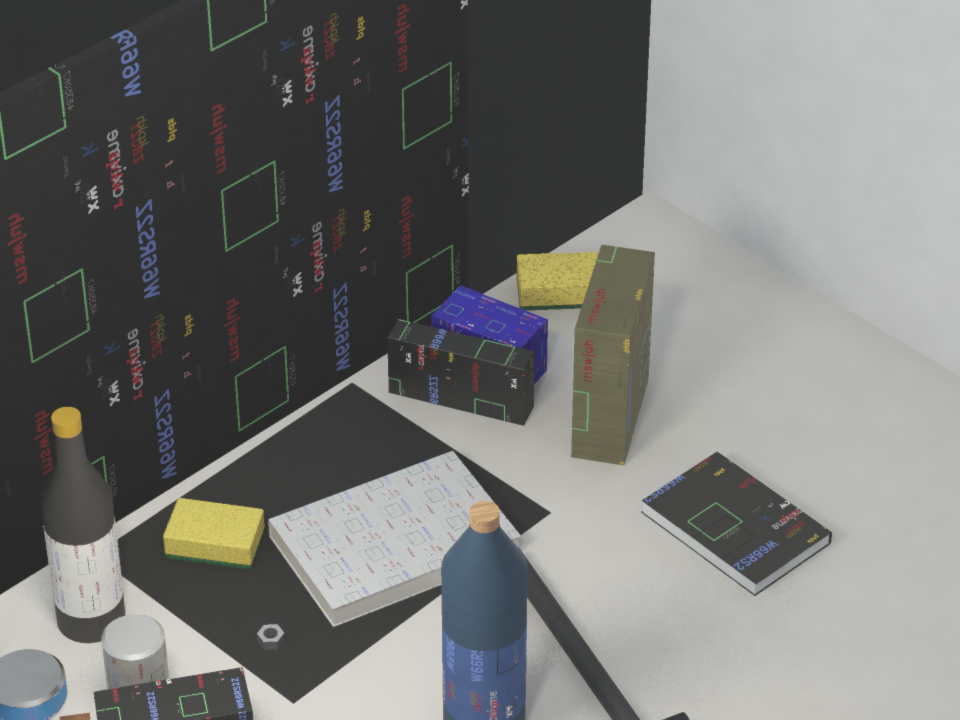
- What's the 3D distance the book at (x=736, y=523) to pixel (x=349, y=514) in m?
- 0.44 meters.
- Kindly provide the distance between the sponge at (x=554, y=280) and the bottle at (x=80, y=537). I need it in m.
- 0.78 meters.
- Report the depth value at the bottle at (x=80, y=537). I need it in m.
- 3.11 meters.
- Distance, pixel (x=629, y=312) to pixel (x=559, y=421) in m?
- 0.22 meters.
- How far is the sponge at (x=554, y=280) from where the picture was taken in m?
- 3.63 meters.
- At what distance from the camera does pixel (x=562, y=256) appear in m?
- 3.66 meters.
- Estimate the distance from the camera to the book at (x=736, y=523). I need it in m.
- 3.33 meters.
